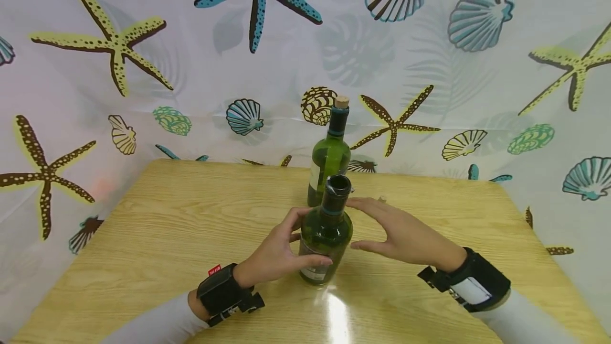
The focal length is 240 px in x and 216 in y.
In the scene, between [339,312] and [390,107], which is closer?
[339,312]

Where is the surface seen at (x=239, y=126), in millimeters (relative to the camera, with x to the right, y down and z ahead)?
(-152, -117, 566)

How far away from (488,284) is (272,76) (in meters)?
0.490

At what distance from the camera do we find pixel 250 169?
2.229ft

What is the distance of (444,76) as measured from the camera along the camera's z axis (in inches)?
17.72

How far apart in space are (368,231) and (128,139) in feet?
2.012

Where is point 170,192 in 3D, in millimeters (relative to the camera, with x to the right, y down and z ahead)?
(-337, 59, 606)

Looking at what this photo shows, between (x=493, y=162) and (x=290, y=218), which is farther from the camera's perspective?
(x=493, y=162)

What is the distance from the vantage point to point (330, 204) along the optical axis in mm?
285

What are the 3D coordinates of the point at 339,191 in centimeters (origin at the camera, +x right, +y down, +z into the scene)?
(3.8, 2.4, 26.2)

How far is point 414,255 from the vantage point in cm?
31.6

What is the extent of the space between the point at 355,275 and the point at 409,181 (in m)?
0.349

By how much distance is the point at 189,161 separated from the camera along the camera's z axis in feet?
2.277

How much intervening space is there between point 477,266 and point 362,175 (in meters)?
0.408

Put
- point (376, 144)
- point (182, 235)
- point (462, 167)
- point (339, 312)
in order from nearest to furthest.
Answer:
point (339, 312) → point (182, 235) → point (376, 144) → point (462, 167)

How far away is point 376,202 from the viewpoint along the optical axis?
359 mm

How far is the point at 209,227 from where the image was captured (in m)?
0.539

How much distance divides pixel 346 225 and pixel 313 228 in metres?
0.047

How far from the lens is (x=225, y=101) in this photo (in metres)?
0.523

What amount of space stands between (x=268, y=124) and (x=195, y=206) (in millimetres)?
281

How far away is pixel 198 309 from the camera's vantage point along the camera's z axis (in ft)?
1.051

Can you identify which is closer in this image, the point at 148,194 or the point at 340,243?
the point at 340,243

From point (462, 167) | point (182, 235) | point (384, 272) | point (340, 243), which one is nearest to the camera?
point (340, 243)
